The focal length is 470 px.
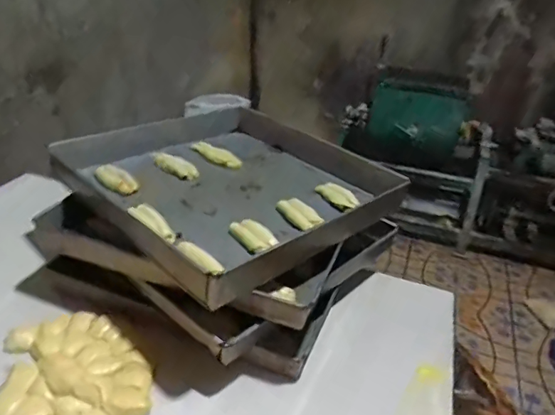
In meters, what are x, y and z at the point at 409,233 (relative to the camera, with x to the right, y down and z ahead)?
(0.784, 0.154, 2.819)

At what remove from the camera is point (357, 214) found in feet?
2.37

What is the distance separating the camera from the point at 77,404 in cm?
60.3

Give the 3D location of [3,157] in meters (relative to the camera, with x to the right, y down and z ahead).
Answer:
(-0.840, -0.154, 1.457)

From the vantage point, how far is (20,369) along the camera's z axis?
2.148 feet

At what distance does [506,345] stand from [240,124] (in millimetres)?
1651

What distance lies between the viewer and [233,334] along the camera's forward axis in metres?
0.64

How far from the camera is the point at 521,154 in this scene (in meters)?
2.57

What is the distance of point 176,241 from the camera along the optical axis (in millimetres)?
701

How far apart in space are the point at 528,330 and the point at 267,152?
1743 mm

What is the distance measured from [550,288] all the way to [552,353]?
30.0cm

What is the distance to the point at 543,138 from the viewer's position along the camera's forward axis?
8.384ft

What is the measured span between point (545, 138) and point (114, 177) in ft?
8.04

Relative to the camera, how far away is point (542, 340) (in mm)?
2106

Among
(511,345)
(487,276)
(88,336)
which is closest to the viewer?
(88,336)

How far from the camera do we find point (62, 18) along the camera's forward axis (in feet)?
6.28

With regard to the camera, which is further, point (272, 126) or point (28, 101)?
point (28, 101)

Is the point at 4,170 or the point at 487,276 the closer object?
the point at 4,170

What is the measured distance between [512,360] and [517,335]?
0.531ft

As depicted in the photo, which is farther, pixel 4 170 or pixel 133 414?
pixel 4 170

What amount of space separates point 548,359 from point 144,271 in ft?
6.57

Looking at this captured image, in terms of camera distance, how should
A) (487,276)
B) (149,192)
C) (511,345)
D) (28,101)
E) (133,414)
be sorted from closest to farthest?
(133,414), (149,192), (28,101), (511,345), (487,276)

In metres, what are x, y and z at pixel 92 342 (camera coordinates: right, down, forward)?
(-0.274, 0.201, 0.703)
